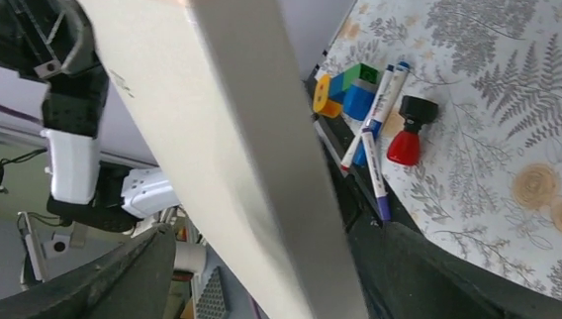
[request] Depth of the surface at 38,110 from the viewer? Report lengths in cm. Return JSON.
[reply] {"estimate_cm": 78.3}
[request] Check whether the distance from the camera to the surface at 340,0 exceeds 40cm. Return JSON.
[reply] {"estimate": true}
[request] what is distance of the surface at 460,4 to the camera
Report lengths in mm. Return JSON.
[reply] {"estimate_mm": 504}
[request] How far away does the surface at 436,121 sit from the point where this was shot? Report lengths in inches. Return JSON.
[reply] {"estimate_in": 19.2}
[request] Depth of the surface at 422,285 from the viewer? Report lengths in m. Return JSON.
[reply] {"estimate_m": 0.104}
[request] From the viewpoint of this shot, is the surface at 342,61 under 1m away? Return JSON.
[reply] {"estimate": true}
